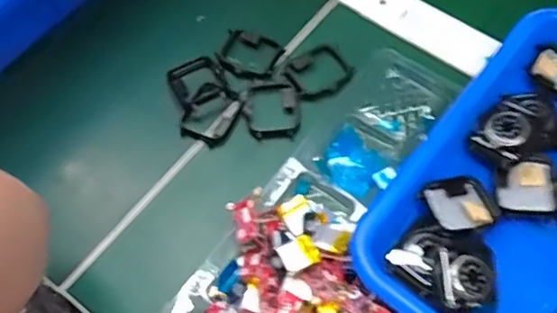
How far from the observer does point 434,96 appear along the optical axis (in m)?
0.406

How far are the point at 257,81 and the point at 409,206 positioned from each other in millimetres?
145

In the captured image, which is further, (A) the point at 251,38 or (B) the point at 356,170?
(A) the point at 251,38

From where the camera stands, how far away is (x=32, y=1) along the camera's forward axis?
0.408 m

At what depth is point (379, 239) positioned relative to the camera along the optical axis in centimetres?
32.3

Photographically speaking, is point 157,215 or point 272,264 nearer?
point 272,264

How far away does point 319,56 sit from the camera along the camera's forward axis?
1.382ft

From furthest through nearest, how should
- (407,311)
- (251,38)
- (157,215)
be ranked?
(251,38)
(157,215)
(407,311)

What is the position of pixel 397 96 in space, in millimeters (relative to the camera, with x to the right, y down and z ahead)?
(85, -43, 402)

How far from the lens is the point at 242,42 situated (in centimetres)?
43.5

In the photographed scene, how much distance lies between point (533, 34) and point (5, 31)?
1.219ft

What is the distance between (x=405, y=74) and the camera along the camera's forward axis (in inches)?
16.16

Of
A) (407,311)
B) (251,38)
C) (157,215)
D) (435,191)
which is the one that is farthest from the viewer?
(251,38)

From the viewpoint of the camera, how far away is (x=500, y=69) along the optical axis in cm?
36.9

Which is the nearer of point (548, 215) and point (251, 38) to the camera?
point (548, 215)

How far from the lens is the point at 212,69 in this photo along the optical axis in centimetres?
42.8

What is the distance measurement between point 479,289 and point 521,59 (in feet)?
0.557

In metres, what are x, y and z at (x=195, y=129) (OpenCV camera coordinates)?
(-0.059, -0.019, 0.400)

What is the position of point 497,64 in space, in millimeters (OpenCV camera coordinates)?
(144, -61, 371)

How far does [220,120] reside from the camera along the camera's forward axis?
1.321 ft

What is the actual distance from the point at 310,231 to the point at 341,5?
0.201m

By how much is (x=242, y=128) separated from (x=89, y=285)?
5.73 inches
